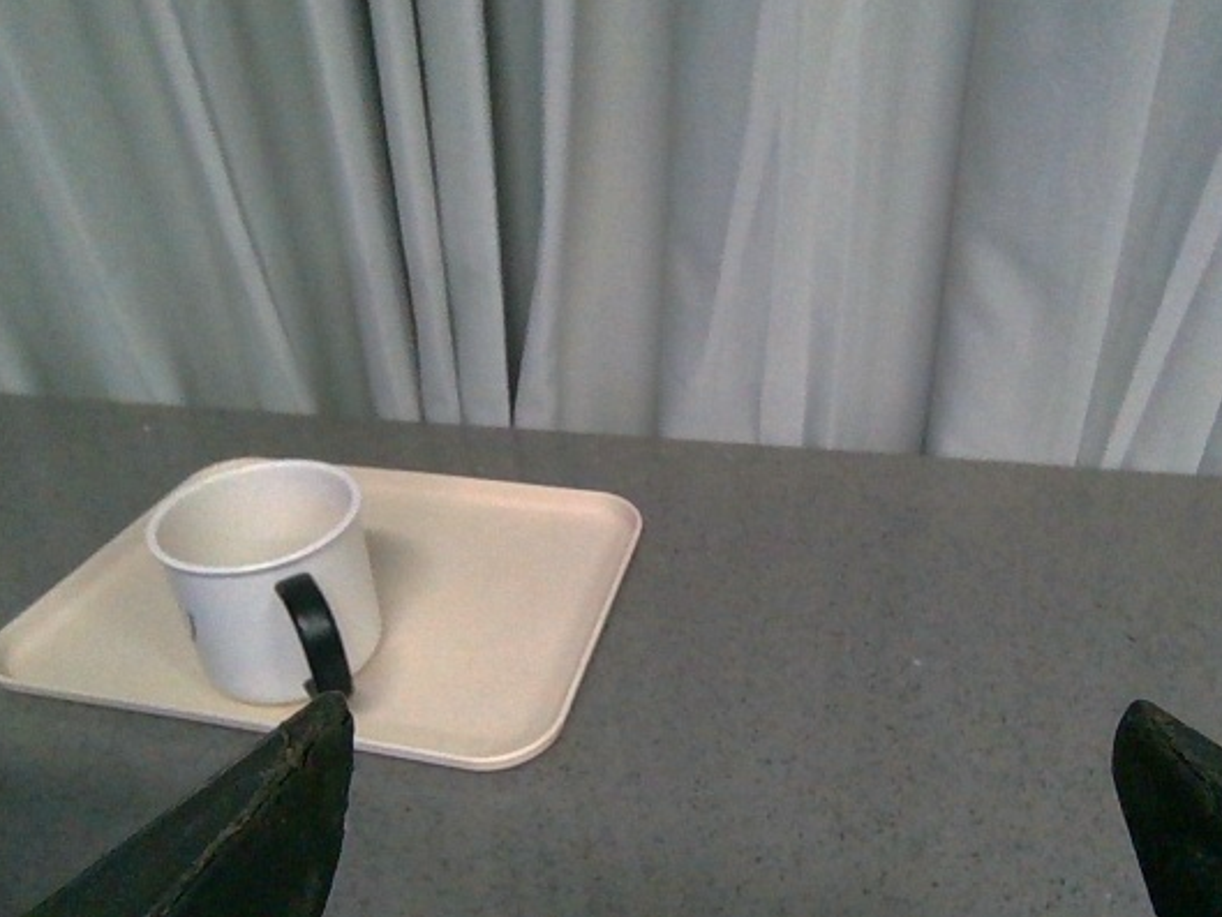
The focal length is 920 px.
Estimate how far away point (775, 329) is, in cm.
60.3
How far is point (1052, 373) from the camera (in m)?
0.58
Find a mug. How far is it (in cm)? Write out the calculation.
Location: (259, 541)
Endpoints: (246, 465), (283, 702)
Apparent size = √((283 - 246)² + (702 - 465)²) = 240 px
Physical size ≈ 12.0 cm
Distance = focal length × physical size / apparent size = 920 × 12.0 / 240 = 46.0 cm
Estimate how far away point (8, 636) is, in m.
0.48
